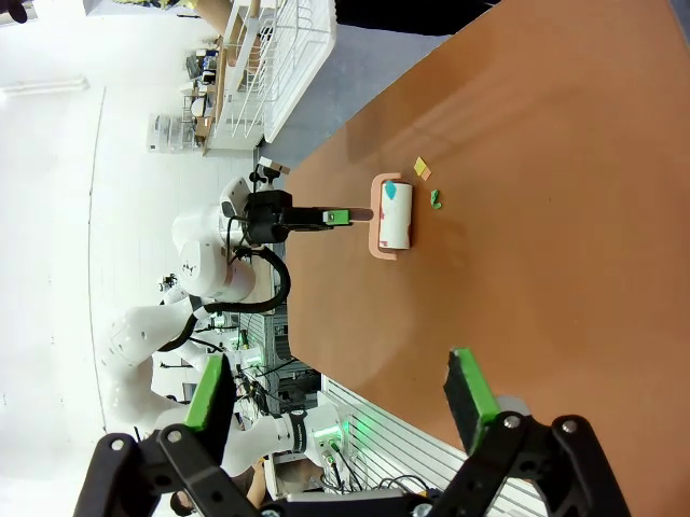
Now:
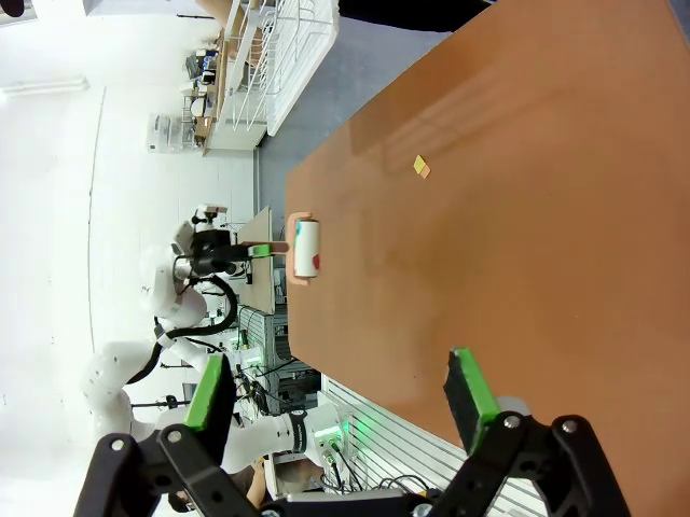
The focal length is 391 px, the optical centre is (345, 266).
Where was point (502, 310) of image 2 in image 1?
[502, 311]
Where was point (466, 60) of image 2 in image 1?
[466, 62]
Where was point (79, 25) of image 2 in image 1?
[79, 24]
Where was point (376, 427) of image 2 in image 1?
[376, 427]
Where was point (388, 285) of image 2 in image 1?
[388, 286]
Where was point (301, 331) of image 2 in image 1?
[302, 331]
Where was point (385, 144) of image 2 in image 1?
[385, 146]
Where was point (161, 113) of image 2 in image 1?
[161, 113]
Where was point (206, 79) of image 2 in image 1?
[206, 79]
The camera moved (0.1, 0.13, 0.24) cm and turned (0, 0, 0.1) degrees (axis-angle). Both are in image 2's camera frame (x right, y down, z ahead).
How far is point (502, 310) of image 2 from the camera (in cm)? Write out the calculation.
In image 1: (502, 311)
Lens distortion: too large to triangulate
Depth by eye ≈ 43.7 cm
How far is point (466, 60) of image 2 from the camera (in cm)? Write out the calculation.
In image 1: (466, 62)
Lens distortion: too large to triangulate
Depth by eye ≈ 46.9 cm
